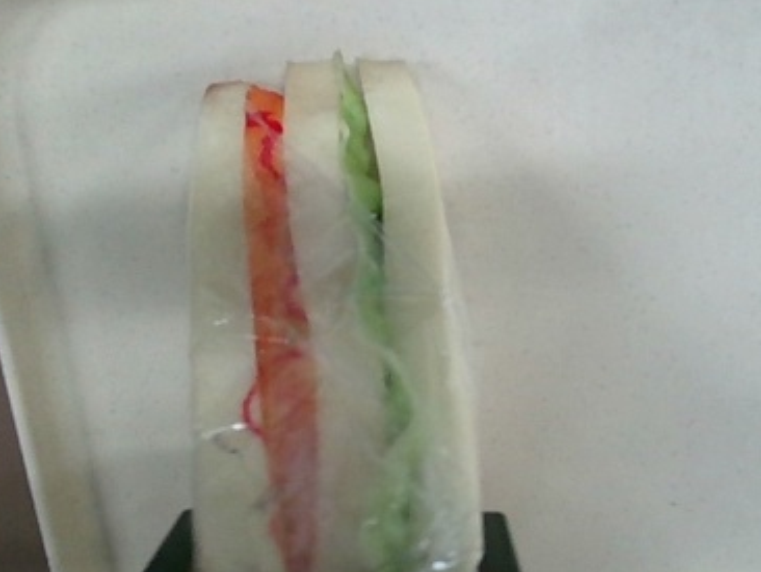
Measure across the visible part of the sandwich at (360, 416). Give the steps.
True size ≈ 4.4 cm
Edges: (193, 418), (472, 416)
Apparent size = √((472 - 193)² + (418 - 416)²) = 279 px
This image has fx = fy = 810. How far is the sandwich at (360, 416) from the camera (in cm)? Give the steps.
Distance = focal length · true size / apparent size = 810 · 4.4 / 279 = 12.8 cm
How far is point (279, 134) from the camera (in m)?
0.141
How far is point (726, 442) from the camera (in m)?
0.196
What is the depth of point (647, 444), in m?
0.198
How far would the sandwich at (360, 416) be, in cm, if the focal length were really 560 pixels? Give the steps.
Distance = focal length · true size / apparent size = 560 · 4.4 / 279 = 8.8 cm
